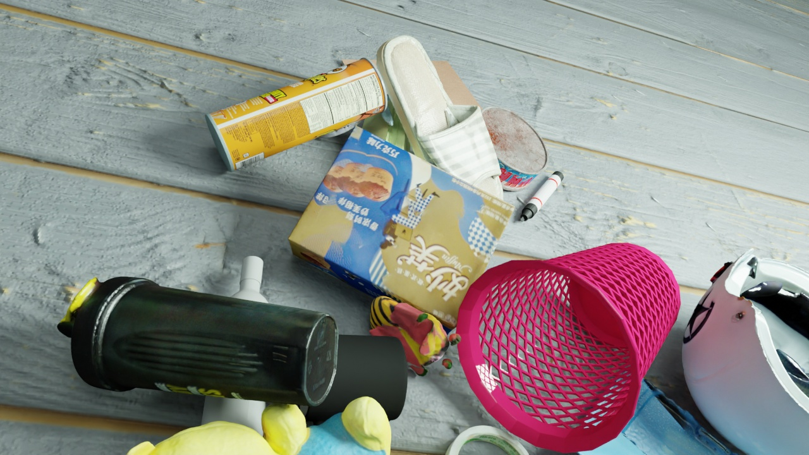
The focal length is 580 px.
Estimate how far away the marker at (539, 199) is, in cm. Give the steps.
Opposite edges: (561, 172), (521, 220)
Real size across the view ~ 9.4 cm
Size in the image = sqrt((561 - 521)**2 + (220 - 172)**2) = 62 px
Depth = focal length * real size / size in the image = 580 * 9.4 / 62 = 87.9 cm
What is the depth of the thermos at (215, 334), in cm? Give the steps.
Opposite edges: (58, 329), (337, 350)
Real size across the view ~ 22.7 cm
Size in the image = sqrt((337 - 58)**2 + (350 - 329)**2) = 280 px
Depth = focal length * real size / size in the image = 580 * 22.7 / 280 = 47.0 cm
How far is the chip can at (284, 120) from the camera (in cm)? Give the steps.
Opposite edges: (215, 143), (381, 82)
Real size across the view ~ 22.4 cm
Size in the image = sqrt((381 - 215)**2 + (143 - 82)**2) = 177 px
Depth = focal length * real size / size in the image = 580 * 22.4 / 177 = 73.4 cm
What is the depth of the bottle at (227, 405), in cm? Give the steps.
Opposite edges: (253, 255), (232, 422)
Real size across the view ~ 15.9 cm
Size in the image = sqrt((253 - 232)**2 + (422 - 255)**2) = 168 px
Depth = focal length * real size / size in the image = 580 * 15.9 / 168 = 54.9 cm
